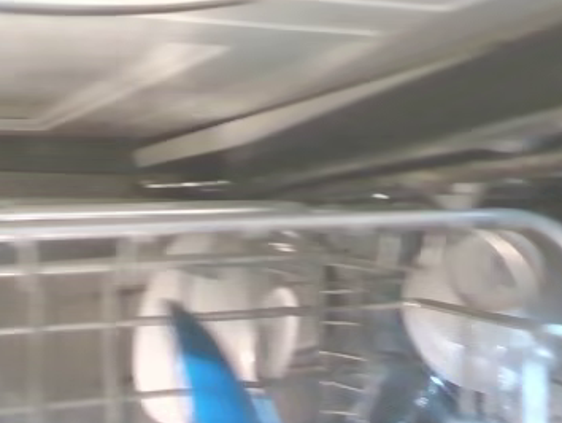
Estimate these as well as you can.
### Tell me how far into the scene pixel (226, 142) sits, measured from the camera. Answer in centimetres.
76.8

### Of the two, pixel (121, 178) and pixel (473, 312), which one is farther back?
pixel (121, 178)

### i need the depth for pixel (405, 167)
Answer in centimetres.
43.5

